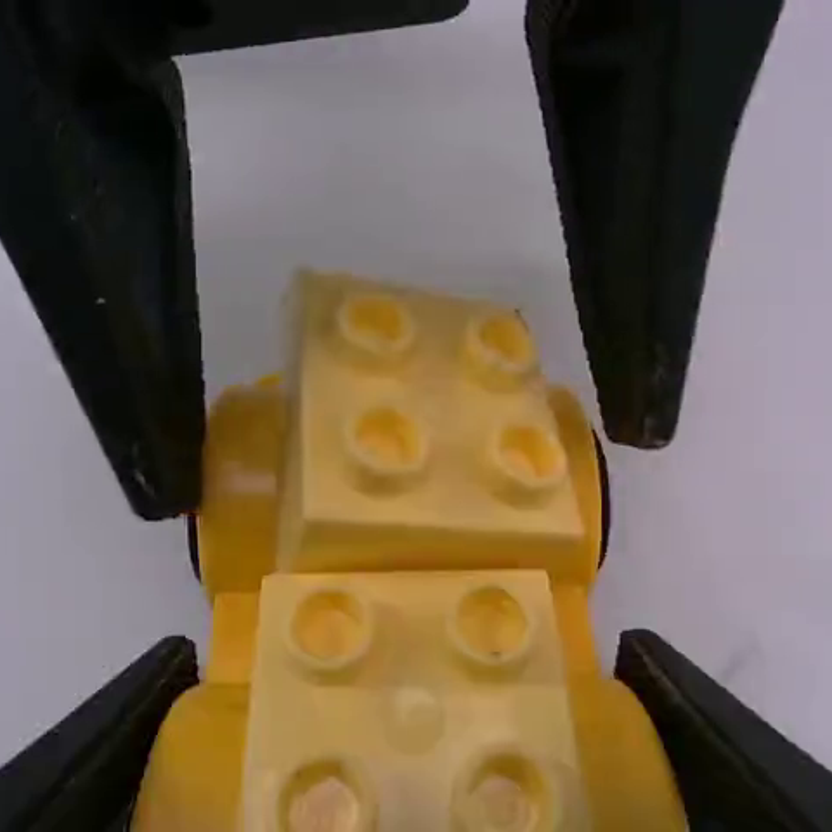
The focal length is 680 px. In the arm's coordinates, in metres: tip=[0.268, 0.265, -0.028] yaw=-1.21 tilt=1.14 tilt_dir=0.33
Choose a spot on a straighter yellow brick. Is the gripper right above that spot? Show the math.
Straighter yellow brick: pixel (411, 695)
Going straight down, the gripper lands at: (414, 673)
Error right in the picture ≈ -0.002 m
Error up in the picture ≈ -0.012 m
Picture right, in the arm's axes = (cos(yaw), sin(yaw)) = (cos(-1.21), sin(-1.21)) = (0.353, -0.936)
Picture up, in the arm's axes = (-sin(yaw), cos(yaw)) = (0.936, 0.353)
Move = error right × picture right + error up × picture up = -0.002 × (0.353, -0.936) + (-0.012) × (0.936, 0.353) = (-0.012, -0.002) m
New position = tip + move = (0.268, 0.265) + (-0.012, -0.002) = (0.256, 0.263) m
Distance to move = √((-0.012)² + (-0.002)²) = 0.012 m
Lined up (within 0.02 m)? 0.012 < 0.02, so yes
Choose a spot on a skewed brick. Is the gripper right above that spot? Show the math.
Skewed brick: pixel (425, 418)
Going straight down, the gripper lands at: (414, 673)
Error right in the picture ≈ 0.000 m
Error up in the picture ≈ 0.017 m
Picture right, in the arm's axes = (cos(yaw), sin(yaw)) = (cos(-1.21), sin(-1.21)) = (0.353, -0.936)
Picture up, in the arm's axes = (-sin(yaw), cos(yaw)) = (0.936, 0.353)
Move = error right × picture right + error up × picture up = 0.000 × (0.353, -0.936) + 0.017 × (0.936, 0.353) = (0.016, 0.006) m
New position = tip + move = (0.268, 0.265) + (0.016, 0.006) = (0.284, 0.271) m
Distance to move = √(0.016² + 0.006²) = 0.017 m
Lined up (within 0.02 m)? 0.017 < 0.02, so yes
